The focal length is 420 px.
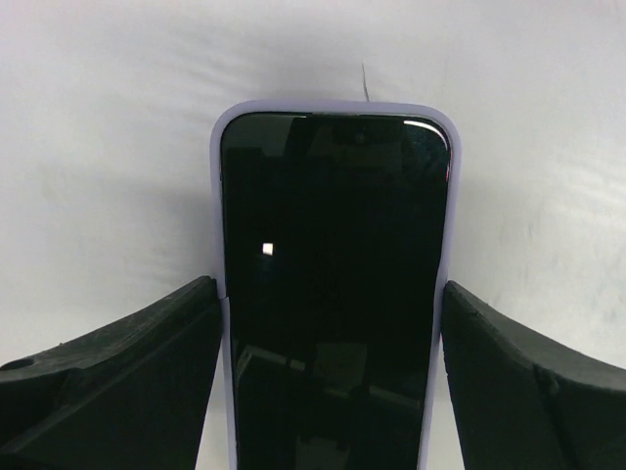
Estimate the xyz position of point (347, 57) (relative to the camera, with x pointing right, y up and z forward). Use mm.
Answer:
(11, 57, 135)

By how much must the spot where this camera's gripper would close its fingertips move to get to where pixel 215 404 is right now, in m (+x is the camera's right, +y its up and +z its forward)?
(-0.044, -0.049, 0.021)

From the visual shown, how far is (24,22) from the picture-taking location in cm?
13.2

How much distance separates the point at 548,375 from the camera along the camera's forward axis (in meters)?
0.065

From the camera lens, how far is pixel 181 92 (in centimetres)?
13.8

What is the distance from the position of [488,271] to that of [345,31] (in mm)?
99

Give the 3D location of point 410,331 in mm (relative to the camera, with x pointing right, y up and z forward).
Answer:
(33, -32, 139)

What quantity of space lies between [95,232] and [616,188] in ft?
0.617

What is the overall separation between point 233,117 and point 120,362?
7.3 centimetres

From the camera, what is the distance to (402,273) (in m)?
0.133

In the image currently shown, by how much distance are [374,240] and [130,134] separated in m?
0.086

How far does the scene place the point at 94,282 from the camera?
15.5 centimetres

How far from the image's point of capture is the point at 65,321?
0.522ft

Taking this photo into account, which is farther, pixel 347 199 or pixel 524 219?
pixel 524 219

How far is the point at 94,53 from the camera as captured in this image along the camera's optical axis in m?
0.134

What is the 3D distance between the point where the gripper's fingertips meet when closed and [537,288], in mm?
83

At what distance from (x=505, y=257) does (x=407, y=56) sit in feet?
0.265

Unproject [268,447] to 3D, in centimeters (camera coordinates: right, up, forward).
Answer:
(-1.6, -7.7, 15.3)

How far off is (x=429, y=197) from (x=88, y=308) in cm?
12.6

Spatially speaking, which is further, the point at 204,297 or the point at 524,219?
the point at 524,219

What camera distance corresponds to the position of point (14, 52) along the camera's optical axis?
0.134 meters

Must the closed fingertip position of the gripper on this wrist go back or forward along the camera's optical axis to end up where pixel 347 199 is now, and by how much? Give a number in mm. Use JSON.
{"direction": "back", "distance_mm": 21}

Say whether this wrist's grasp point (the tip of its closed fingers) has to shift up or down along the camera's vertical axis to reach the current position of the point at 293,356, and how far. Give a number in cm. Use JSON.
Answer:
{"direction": "down", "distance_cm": 2.2}

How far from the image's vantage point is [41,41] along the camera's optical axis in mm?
133
